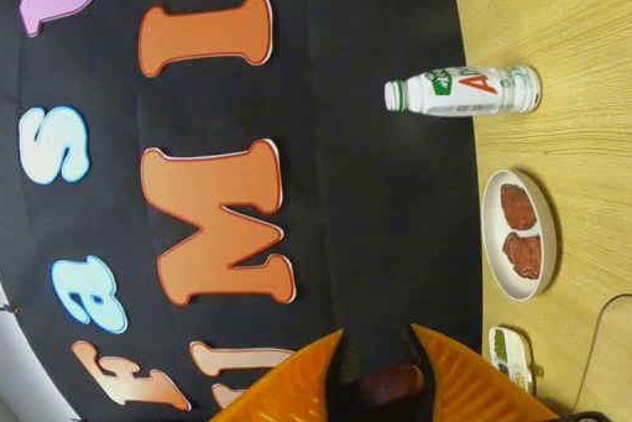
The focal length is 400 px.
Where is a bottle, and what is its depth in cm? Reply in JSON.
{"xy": [460, 88], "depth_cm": 41.0}
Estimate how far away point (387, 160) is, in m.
0.770
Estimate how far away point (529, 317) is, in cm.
50.6
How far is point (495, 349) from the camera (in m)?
0.602
